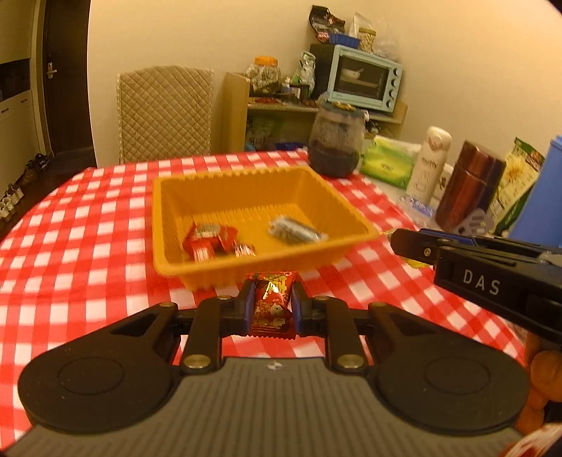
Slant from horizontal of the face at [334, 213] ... 75°
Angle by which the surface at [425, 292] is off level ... 0°
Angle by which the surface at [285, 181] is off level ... 73°
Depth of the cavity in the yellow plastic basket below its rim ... 0.067 m
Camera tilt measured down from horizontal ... 37°
